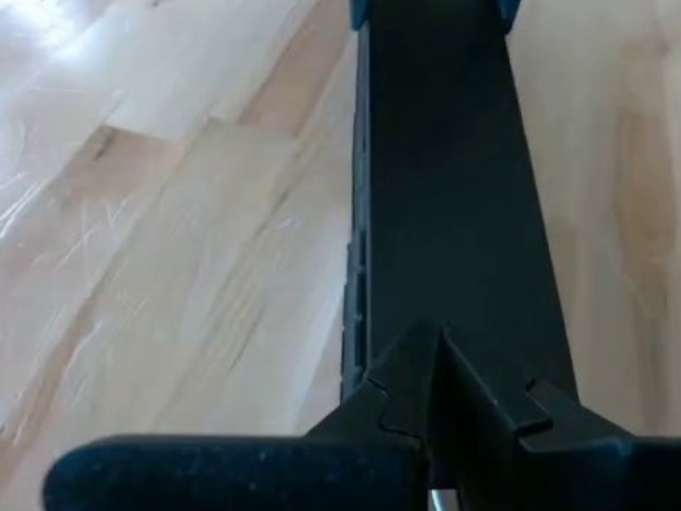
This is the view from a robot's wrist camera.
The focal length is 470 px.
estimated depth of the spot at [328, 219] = 7.8 inches
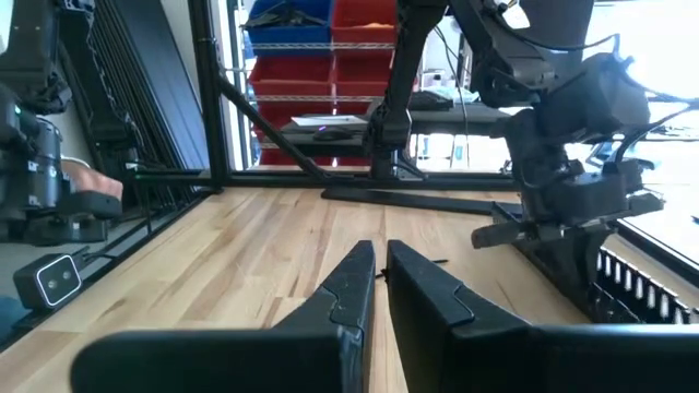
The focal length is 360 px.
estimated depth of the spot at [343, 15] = 73.2 inches
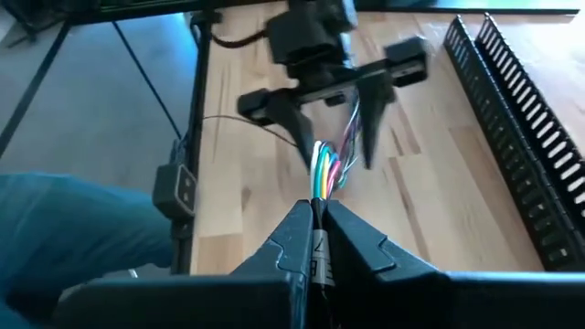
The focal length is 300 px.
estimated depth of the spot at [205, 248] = 12.3 inches
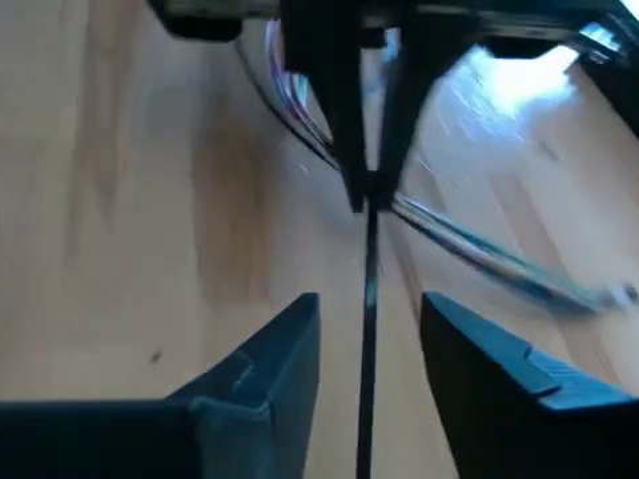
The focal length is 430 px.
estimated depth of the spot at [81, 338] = 5.4 inches
